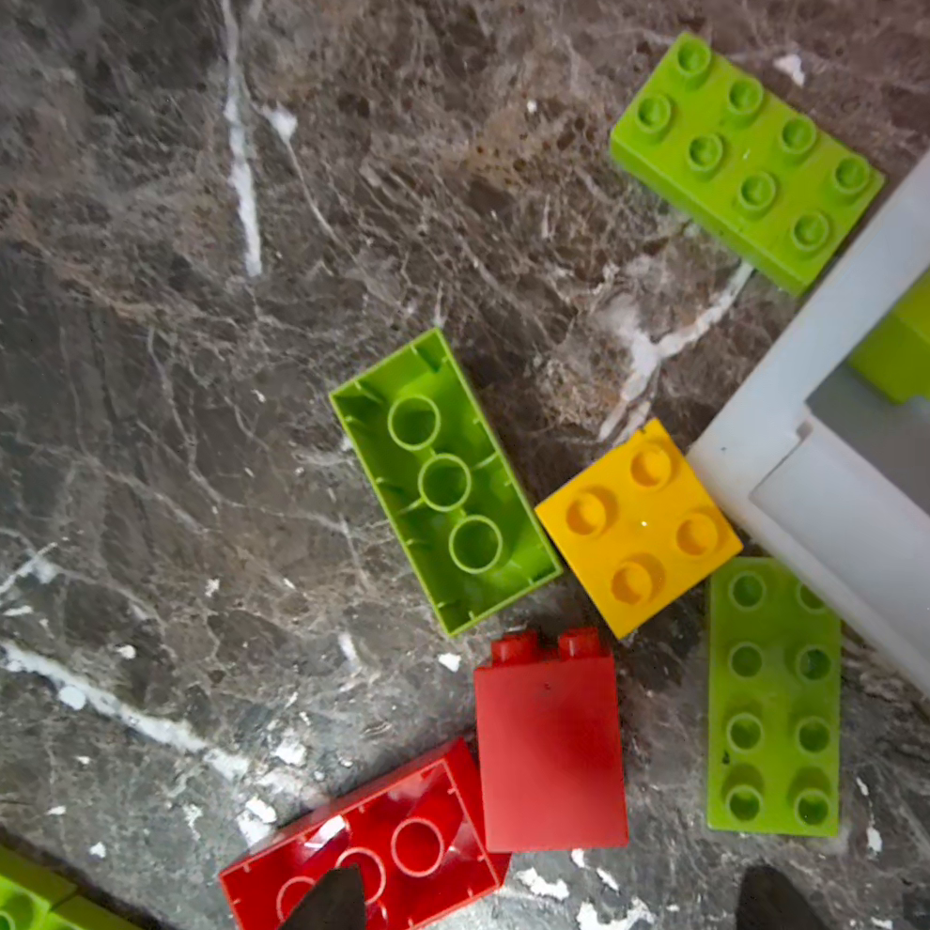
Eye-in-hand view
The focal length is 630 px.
[request] If the items were numbered upward starting from the bottom of the picture, which of the yellow square or the upturned red brick near [395, 851] gets the smaller number?
[reply] the upturned red brick
[request] A person stands opposite the camera, facing it. Is 'reach right from the upturned green brick near [446, 485]' the right advice for getting the yellow square?
[reply] no
[request] If an object sitting exactly at the photo's centre swapped places with the yellow square, which way would that object move, left or right?
[reply] right
[request] Viewed upside down, would the taller red block near [550, 748] look higher in the photo than the yellow square?
[reply] yes
[request] Suppose the picture is drawn on a screen starting at its bottom row. Which shows up first, the upturned red brick near [395, 851] or the upturned green brick near [446, 485]?
[reply] the upturned red brick
[request] If the arm slides the studs-up green brick near [775, 701] to the right in the image, does that move it toward or away from the upturned red brick near [395, 851]?
[reply] away from
